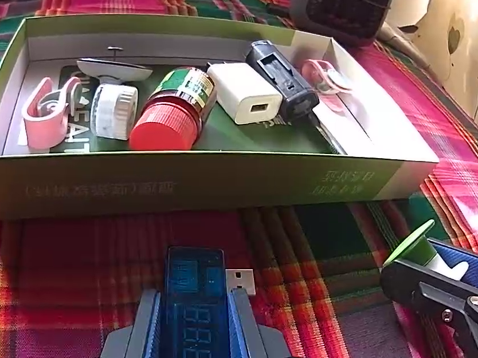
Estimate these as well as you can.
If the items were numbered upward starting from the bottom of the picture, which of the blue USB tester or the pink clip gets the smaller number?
The blue USB tester.

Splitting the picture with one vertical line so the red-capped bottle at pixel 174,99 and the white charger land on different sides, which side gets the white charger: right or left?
Right.

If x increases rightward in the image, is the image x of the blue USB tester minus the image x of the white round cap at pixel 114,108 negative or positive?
Positive.

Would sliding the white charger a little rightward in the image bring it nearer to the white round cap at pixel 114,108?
No.

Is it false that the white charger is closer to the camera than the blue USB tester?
Yes.

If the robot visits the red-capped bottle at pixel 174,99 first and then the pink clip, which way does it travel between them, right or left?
Left.

